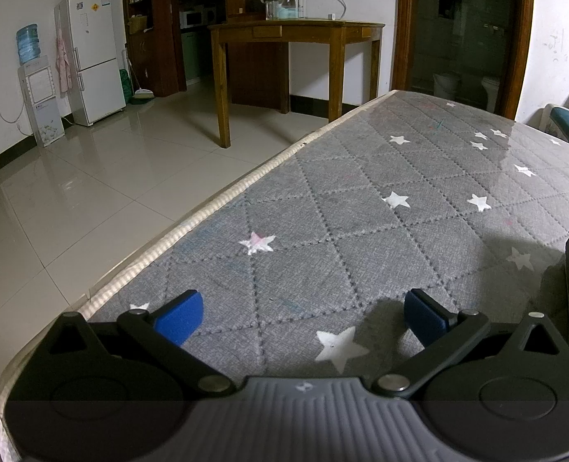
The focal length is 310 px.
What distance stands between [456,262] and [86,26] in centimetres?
331.0

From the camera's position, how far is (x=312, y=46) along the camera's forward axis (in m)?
1.940

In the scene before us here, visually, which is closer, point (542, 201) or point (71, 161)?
point (542, 201)

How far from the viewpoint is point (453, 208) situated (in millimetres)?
218

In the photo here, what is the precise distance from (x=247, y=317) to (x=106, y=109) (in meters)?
3.301

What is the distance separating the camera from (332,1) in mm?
1640

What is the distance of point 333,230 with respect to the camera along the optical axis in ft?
0.670

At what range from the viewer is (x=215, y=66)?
4.832 feet

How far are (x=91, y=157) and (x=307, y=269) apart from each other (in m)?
2.335

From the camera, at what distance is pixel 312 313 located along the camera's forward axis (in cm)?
15.4

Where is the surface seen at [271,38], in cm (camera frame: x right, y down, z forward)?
(-7.8, -92.4, 126.5)

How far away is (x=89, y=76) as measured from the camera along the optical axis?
7.419 feet

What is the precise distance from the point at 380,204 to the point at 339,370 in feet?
0.450

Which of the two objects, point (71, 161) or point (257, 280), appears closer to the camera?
point (257, 280)

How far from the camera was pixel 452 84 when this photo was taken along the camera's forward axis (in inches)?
104.08

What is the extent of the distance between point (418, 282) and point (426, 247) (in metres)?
0.033

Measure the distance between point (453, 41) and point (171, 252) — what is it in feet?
12.639

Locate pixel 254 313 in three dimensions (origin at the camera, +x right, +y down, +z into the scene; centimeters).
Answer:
(-1.6, 4.3, 15.5)

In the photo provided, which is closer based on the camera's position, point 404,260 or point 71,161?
point 404,260

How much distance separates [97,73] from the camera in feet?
7.628

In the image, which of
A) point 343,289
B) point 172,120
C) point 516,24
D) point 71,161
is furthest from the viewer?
point 172,120

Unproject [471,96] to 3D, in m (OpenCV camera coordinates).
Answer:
(1.988, -1.441, 2.614)

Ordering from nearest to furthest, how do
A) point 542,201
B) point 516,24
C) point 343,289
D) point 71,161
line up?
point 343,289, point 542,201, point 516,24, point 71,161
